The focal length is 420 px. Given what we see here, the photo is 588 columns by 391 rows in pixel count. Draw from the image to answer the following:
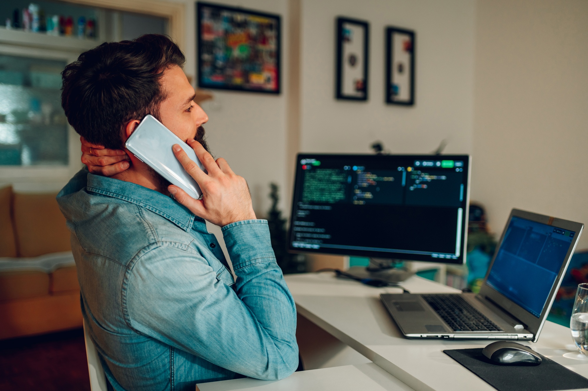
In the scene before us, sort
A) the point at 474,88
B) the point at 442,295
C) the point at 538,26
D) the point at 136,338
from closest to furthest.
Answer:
the point at 136,338, the point at 442,295, the point at 538,26, the point at 474,88

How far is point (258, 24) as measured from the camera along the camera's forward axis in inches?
123

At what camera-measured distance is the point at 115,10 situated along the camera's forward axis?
9.18 ft

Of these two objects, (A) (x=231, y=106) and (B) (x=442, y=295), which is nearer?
(B) (x=442, y=295)

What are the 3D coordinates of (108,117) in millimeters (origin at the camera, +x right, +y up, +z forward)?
(-369, 155, 835)

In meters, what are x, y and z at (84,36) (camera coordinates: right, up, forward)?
(-1.68, 1.28, 3.37)

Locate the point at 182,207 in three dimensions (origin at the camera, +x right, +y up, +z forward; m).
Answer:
(-0.23, -0.02, 0.86)

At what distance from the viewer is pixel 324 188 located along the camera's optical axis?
147 centimetres

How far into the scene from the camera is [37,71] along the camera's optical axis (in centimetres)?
316

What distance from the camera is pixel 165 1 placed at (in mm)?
2850

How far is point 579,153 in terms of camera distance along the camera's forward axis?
111 inches

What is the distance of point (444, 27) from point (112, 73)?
11.6ft

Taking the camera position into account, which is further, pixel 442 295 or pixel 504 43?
pixel 504 43

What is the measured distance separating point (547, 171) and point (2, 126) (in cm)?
393

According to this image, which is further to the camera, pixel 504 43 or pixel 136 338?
pixel 504 43

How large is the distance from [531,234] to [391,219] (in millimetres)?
456

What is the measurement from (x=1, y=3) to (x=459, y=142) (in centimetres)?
376

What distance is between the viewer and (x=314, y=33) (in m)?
3.13

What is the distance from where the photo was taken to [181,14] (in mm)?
2885

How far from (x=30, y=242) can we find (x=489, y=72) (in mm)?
3854

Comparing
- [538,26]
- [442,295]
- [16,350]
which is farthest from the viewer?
[538,26]

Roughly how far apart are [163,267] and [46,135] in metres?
3.07

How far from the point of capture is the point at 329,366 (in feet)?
4.82
